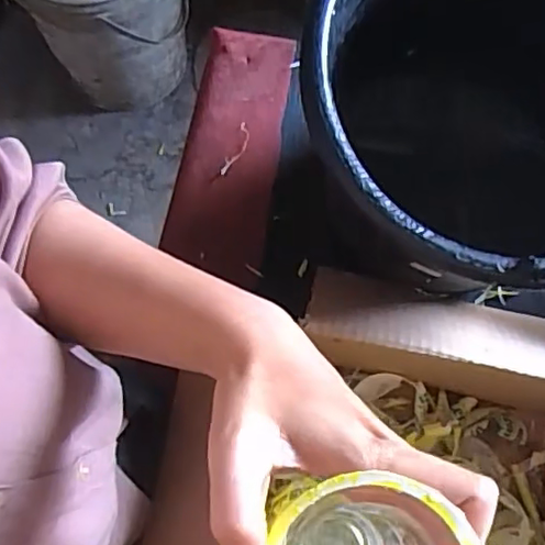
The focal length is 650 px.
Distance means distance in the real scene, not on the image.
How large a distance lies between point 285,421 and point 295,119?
46.4 centimetres

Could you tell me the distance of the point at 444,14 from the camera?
57.0cm

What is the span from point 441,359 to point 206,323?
0.238 m

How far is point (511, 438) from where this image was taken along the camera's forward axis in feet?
1.802

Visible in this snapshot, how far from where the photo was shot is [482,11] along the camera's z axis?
1.833ft

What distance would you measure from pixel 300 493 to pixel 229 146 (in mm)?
456

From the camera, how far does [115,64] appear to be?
1219 millimetres

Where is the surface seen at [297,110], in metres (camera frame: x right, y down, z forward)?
(0.024, -0.161, 0.658)

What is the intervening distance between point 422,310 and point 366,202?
0.160 meters

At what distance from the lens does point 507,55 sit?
1.934ft

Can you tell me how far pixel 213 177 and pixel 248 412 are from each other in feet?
1.372

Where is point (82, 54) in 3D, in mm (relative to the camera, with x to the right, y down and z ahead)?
(-344, -393, 1195)

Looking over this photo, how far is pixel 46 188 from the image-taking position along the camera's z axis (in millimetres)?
342

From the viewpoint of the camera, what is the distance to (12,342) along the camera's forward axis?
27.1cm

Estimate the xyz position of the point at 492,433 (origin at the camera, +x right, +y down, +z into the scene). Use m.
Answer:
(0.186, 0.137, 0.547)

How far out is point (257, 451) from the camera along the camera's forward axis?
0.226 meters

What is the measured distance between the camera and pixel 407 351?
0.456 meters
